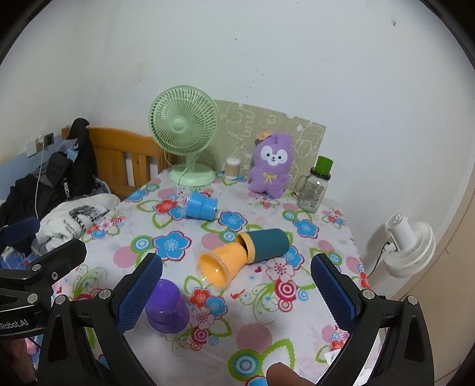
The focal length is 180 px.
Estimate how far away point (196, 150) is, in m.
0.534
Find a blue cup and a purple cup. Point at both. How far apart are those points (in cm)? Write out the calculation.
Blue cup: at (200, 207), depth ≈ 43.3 cm
Purple cup: at (167, 311), depth ≈ 18.4 cm
Offset in the image plane ≈ 12.3 cm
Depth offset = 43.3 − 18.4 = 24.9 cm
Straight-line distance = √(offset in the image plane² + depth offset²) = √(12.3² + 24.9²) = 27.8 cm
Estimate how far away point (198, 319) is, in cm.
24.9
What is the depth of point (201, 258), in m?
0.314
